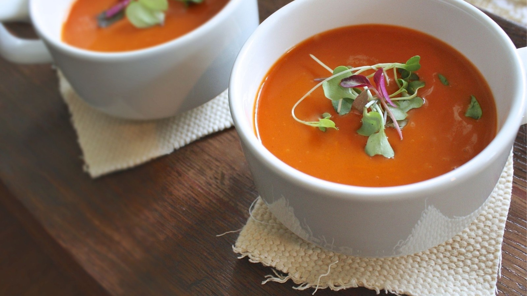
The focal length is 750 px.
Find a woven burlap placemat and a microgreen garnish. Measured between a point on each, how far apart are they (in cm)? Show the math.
Woven burlap placemat: at (393, 272), depth: about 31.4 cm
Microgreen garnish: at (371, 100), depth: about 31.3 cm
Offset across the image: about 7.3 cm
Depth offset = 31.4 - 31.3 = 0.1 cm
Total distance = sqrt(offset across the image^2 + depth offset^2) = sqrt(7.3^2 + 0.1^2) = 7.3 cm
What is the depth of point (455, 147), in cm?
29.9
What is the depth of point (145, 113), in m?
0.377
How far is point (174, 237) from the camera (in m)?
0.358
